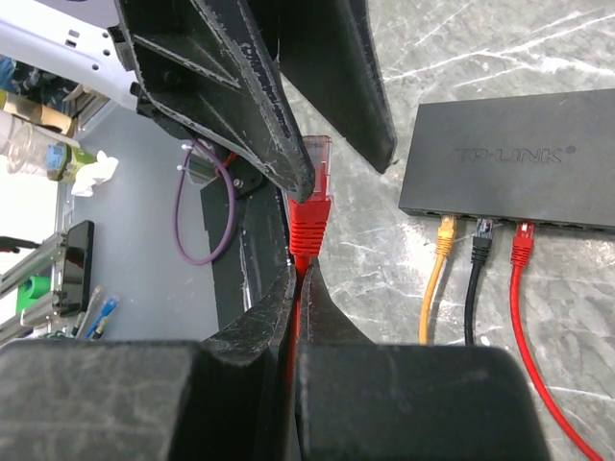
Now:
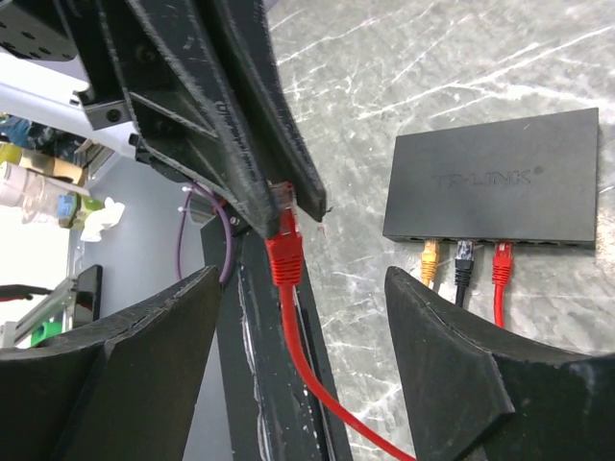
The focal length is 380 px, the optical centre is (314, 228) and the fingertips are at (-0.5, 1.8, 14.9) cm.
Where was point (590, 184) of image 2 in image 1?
out of view
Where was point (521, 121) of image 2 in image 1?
[556, 96]
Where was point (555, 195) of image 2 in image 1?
[587, 177]
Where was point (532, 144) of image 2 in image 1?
[567, 122]
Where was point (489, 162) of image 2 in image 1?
[518, 138]
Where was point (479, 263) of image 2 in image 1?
[498, 242]
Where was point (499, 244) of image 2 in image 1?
[521, 224]
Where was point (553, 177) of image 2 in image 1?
[586, 157]
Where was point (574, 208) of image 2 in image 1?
[605, 192]
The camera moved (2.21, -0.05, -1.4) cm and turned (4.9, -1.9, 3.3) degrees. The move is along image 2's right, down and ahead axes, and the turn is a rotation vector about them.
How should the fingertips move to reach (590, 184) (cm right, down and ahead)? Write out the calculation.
In image 1: out of view, so can't triangulate
Estimated depth ≈ 25.7 cm
Right of the camera ≈ 18.9 cm
Down from the camera ≈ -3.0 cm
From the fingertips = (right, down, depth) - fingertips = (18.9, -3.0, 25.7) - (-0.5, 1.8, 14.9) = (19.4, -4.8, 10.8) cm
Between the fingers? no
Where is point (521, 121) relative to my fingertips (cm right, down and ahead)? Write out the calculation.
In image 1: (556, 96)
Lens distortion: small
With the camera's turn undone = (556, 96) rotated by (-4.9, 1.9, -3.3) degrees = (560, 115)
Parallax in x = 560 - 521 = 39 px
Pixels from centre = 560 - 314 = 246 px
Depth = (focal length * move right - pixels from centre * move ahead) / parallax = (380 * 2.21 - 246 * (-1.4)) / 39 = (839.8 - (-344.4)) / 39 = 1184.2 / 39 = 30.4 cm
Right of the camera ≈ 16.8 cm
Down from the camera ≈ -8.6 cm
From the fingertips = (right, down, depth) - fingertips = (16.8, -8.6, 30.4) - (-0.5, 1.8, 14.9) = (17.3, -10.4, 15.5) cm
Between the fingers? no
